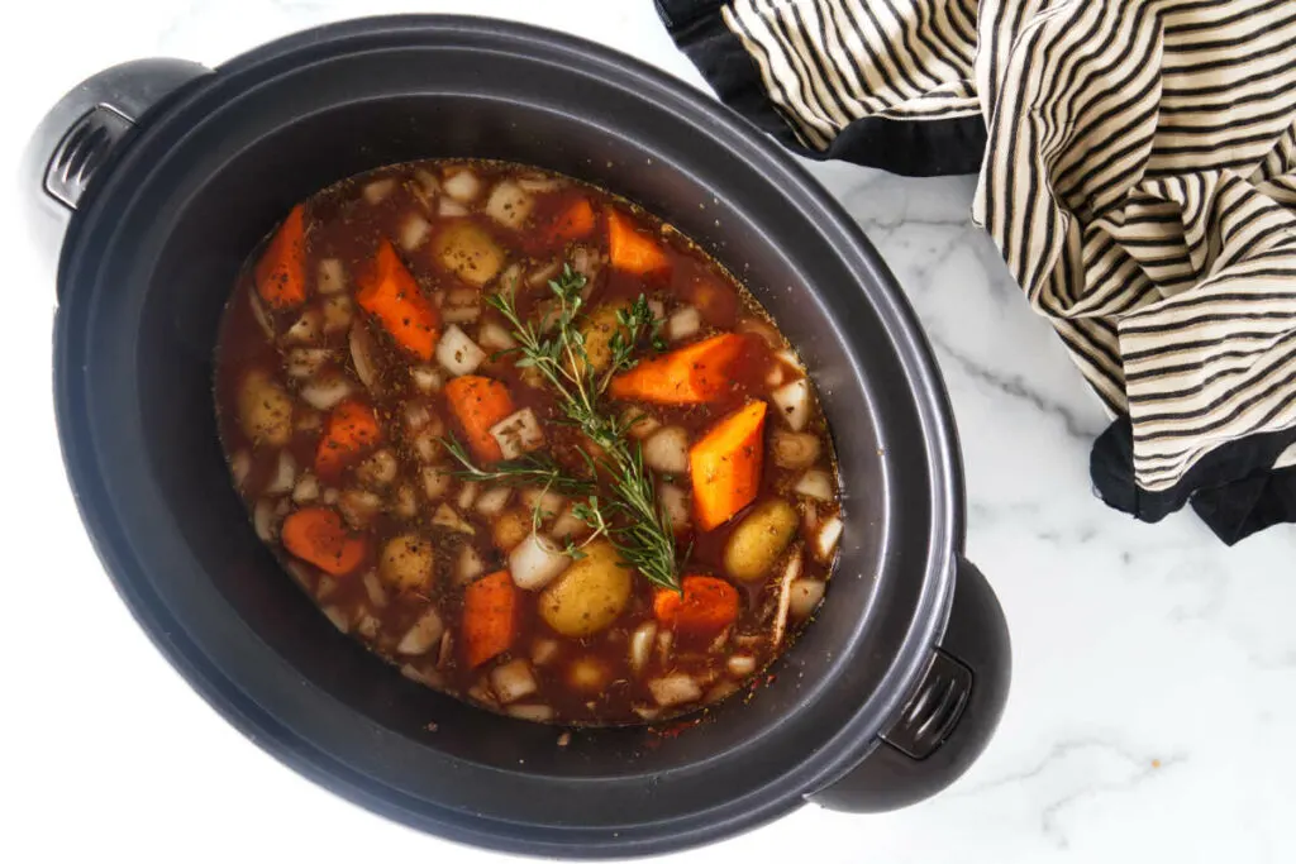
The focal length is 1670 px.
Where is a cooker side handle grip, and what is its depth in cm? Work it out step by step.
Pixel: (938, 711)
Endpoints: (868, 812), (1001, 607)
Size in pixels = √((1001 − 868)² + (812 − 607)²) = 244 px
True size ≈ 8.1 cm
Depth = focal length × true size / size in pixels = 1670 × 8.1 / 244 = 55.4 cm
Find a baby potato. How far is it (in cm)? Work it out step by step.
Pixel: (587, 592)
Endpoints: (554, 629), (619, 555)
Size in pixels = √((619 − 554)² + (629 − 555)²) = 98 px
True size ≈ 3.7 cm
Depth = focal length × true size / size in pixels = 1670 × 3.7 / 98 = 63.1 cm
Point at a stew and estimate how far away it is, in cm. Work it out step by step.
Pixel: (527, 440)
Endpoints: (247, 265), (801, 623)
Size in pixels = √((801 − 247)² + (623 − 265)²) = 660 px
True size ≈ 25.1 cm
Depth = focal length × true size / size in pixels = 1670 × 25.1 / 660 = 63.5 cm
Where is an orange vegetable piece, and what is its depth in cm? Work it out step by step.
Pixel: (682, 373)
Endpoints: (611, 395), (742, 349)
Size in pixels = √((742 − 611)² + (395 − 349)²) = 139 px
True size ≈ 5.2 cm
Depth = focal length × true size / size in pixels = 1670 × 5.2 / 139 = 62.5 cm
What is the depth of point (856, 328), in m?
0.584
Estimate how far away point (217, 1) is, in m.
0.652
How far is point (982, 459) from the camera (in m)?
0.656
